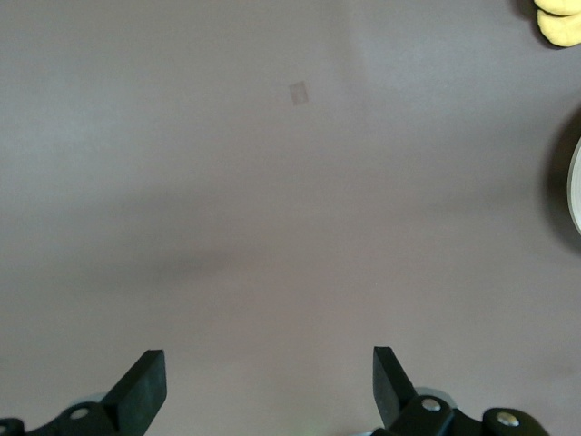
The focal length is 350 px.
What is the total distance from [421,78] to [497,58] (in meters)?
0.11

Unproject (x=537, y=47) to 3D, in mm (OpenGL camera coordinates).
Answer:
(352, 251, -502)

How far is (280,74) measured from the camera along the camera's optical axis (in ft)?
1.64

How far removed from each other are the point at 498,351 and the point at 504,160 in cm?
34.8

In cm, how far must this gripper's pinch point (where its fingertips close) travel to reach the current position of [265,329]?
45.9

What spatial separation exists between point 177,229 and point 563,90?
0.62 m

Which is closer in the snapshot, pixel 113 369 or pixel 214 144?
pixel 214 144

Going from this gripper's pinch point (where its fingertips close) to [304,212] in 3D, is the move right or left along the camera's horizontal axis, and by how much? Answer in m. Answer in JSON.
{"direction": "right", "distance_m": 0.028}

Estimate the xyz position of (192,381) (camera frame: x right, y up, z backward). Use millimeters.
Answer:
(-182, -285, -627)

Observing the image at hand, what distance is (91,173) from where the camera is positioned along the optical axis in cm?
52.7

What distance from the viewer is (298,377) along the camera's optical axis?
24.92 inches

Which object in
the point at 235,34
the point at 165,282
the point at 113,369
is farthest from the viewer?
the point at 113,369

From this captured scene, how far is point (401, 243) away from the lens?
22.50 inches

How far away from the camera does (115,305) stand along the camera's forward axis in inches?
22.99

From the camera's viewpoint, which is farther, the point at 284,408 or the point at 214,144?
the point at 284,408

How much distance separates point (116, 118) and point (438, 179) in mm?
491

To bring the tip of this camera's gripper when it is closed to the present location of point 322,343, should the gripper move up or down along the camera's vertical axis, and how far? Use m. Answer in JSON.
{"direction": "down", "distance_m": 0.151}

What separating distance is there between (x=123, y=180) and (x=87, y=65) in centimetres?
16.4

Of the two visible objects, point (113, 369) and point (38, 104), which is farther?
point (113, 369)

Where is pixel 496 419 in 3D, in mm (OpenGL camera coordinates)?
(55, -54, -95)

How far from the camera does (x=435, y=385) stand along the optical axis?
64.9cm

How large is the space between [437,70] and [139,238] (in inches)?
20.34

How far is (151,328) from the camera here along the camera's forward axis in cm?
59.7

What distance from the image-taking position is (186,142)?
51.9 cm

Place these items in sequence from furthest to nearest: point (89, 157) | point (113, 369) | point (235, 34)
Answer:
point (113, 369)
point (89, 157)
point (235, 34)

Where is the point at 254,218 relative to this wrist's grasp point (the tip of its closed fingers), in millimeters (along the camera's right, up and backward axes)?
(-50, 68, -388)

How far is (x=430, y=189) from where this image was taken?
21.66 inches
